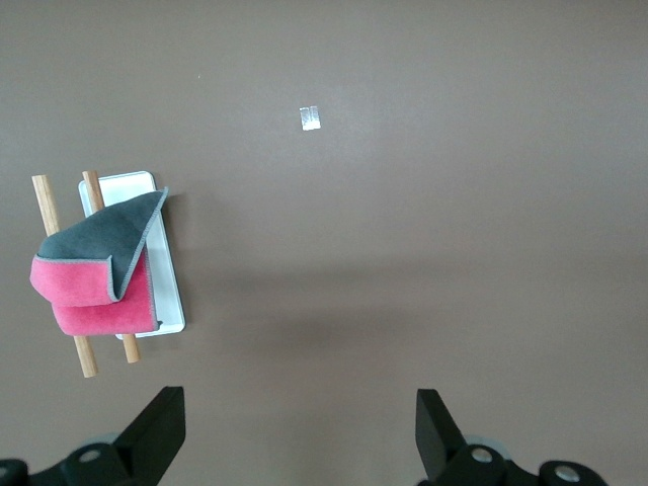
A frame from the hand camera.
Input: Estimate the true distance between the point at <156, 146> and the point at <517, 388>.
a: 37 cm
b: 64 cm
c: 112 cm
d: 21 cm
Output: b
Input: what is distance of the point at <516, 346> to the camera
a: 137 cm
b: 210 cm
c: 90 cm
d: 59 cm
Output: d
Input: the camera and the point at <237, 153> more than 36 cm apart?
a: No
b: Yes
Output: b
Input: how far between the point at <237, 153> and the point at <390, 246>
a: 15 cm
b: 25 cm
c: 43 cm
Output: b
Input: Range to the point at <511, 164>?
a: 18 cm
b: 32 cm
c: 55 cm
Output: c
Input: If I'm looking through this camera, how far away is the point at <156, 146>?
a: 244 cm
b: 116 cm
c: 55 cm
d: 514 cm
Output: c
